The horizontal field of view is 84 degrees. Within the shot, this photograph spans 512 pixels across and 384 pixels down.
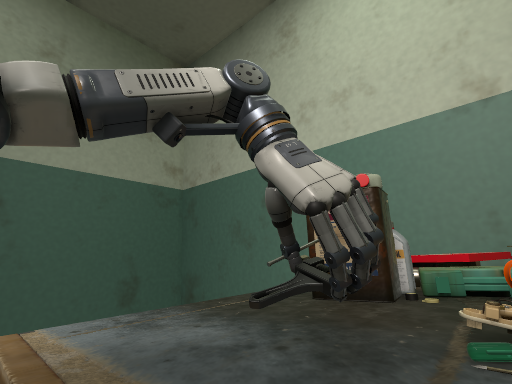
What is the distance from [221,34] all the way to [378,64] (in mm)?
1702

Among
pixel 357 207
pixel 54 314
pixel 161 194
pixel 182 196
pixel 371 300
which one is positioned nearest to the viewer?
pixel 357 207

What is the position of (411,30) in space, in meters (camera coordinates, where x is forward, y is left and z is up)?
(1.688, -0.917, 0.952)

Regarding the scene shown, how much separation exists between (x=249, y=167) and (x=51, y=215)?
150.2cm

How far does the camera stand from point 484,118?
54.94 inches

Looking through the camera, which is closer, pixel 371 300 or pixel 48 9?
pixel 371 300

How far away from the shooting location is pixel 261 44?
8.263 ft

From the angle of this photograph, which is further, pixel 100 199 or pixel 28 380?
pixel 100 199

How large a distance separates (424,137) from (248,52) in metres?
1.747

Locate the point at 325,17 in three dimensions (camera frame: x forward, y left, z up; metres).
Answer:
(2.109, -0.512, 1.286)

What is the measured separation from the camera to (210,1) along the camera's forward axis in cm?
246.7

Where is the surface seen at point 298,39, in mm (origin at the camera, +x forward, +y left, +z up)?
(2248, -334, 1198)

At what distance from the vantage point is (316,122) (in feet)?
6.648

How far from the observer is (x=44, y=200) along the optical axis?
2.042 meters

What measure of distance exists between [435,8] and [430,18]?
5.6cm

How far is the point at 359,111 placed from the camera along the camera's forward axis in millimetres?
1827

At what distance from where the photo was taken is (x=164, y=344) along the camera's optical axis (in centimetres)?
45.9

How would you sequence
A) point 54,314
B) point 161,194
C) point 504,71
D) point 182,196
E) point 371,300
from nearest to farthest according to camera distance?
point 371,300 < point 504,71 < point 54,314 < point 161,194 < point 182,196

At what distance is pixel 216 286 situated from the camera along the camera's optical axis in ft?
8.001

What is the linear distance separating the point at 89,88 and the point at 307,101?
2.019m

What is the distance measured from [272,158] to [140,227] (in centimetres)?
251.9

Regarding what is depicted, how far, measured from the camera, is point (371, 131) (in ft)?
5.762

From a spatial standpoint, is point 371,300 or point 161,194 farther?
point 161,194
